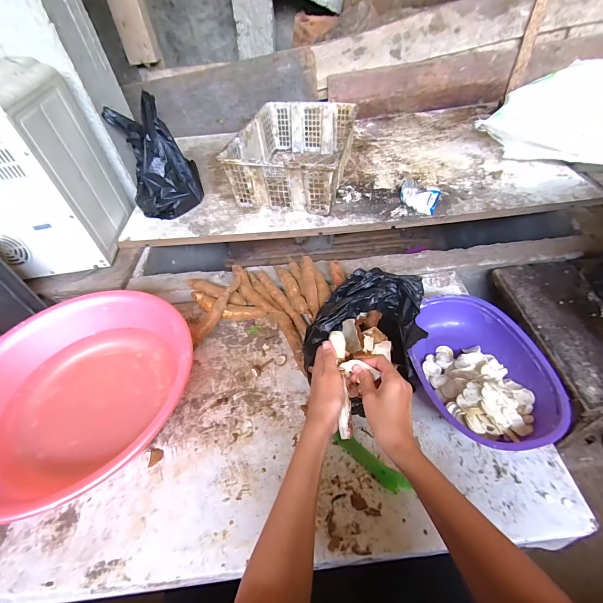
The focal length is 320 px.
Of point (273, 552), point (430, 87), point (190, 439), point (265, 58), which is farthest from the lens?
point (430, 87)

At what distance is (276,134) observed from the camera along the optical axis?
4.031 ft

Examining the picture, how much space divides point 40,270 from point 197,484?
2.372 ft

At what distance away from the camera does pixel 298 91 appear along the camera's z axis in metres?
1.329

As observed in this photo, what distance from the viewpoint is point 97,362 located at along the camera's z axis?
689 mm

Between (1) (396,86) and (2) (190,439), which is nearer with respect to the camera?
(2) (190,439)

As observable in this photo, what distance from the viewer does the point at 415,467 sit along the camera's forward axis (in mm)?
347

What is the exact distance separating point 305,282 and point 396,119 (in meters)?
1.040

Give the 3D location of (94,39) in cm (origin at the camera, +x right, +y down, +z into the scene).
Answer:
(-59.4, -75.3, 92.4)

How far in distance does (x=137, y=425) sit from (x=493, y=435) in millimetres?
609

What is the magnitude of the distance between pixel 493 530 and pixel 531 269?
2.125 ft

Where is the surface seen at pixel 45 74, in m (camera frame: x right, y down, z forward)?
(-0.587, -0.519, 0.736)

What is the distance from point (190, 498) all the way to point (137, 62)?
1507mm

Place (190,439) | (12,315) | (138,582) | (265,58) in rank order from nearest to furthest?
(138,582) → (190,439) → (12,315) → (265,58)

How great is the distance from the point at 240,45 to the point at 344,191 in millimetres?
1972

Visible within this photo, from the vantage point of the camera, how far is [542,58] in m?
1.352

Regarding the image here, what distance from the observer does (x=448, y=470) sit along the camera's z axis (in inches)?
20.29

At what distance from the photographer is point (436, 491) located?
0.331m

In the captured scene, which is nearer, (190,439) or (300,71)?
(190,439)

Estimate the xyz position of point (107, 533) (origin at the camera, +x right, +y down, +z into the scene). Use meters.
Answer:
(-0.298, 0.357, 0.495)

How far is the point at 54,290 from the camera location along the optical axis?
0.852 m

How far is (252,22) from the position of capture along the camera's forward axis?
7.068ft

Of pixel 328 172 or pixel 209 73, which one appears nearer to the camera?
pixel 328 172
